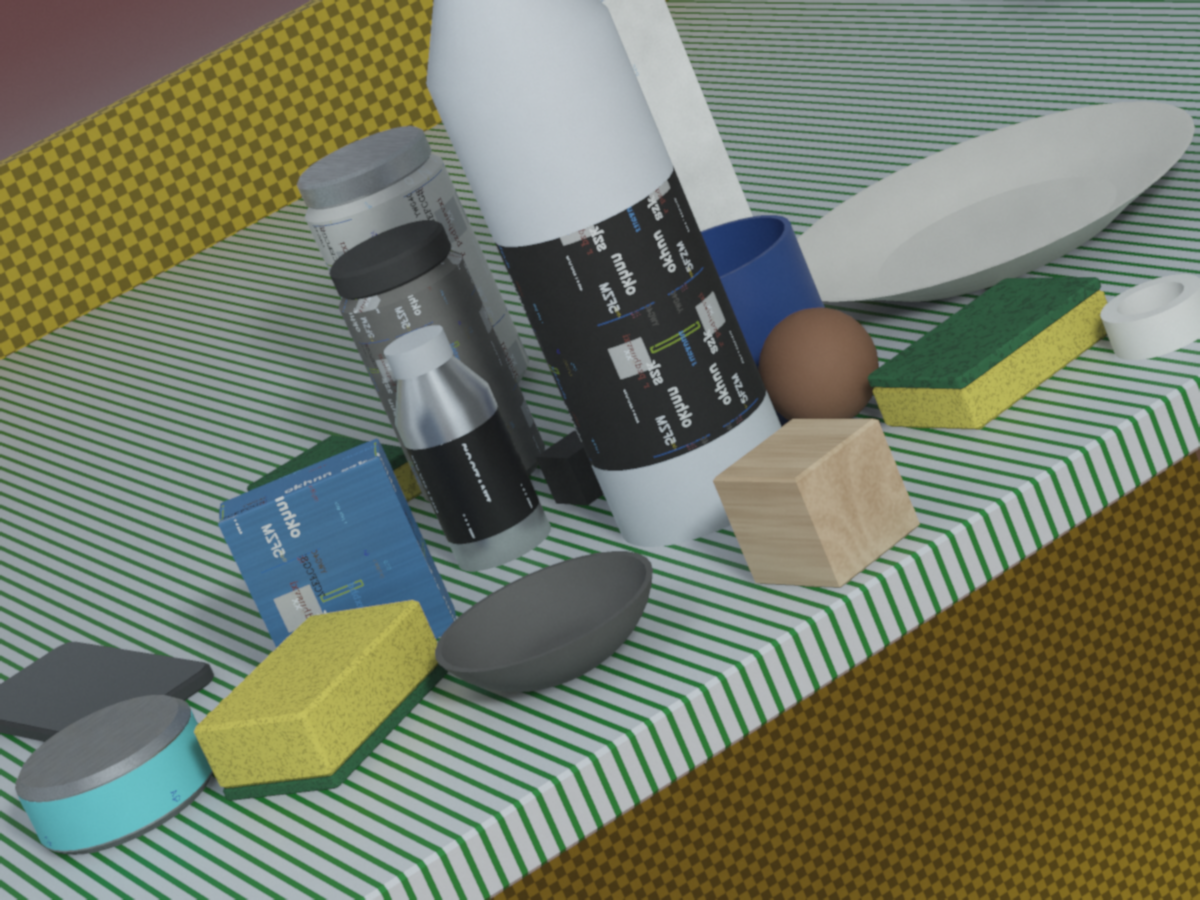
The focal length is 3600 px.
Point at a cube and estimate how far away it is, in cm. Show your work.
Pixel: (816, 502)
Endpoints: (736, 537), (897, 469)
Span in the image = sqrt((897 - 736)^2 + (537 - 469)^2) = 175 px
Physical span: about 7.5 cm
Depth = focal length * physical span / span in the image = 3600 * 7.5 / 175 = 154.3 cm
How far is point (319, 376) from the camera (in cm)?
212.5
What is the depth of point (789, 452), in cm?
152.9
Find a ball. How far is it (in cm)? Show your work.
Pixel: (818, 365)
Endpoints: (759, 365), (878, 361)
Span in the image = sqrt((878 - 759)^2 + (365 - 361)^2) = 119 px
Physical span: about 5.5 cm
Depth = focal length * physical span / span in the image = 3600 * 5.5 / 119 = 166.4 cm
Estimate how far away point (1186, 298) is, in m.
1.61
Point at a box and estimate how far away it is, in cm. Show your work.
Pixel: (332, 544)
Endpoints: (256, 604), (419, 530)
Span in the image = sqrt((419 - 256)^2 + (604 - 530)^2) = 179 px
Physical span: about 8.2 cm
Depth = focal length * physical span / span in the image = 3600 * 8.2 / 179 = 164.9 cm
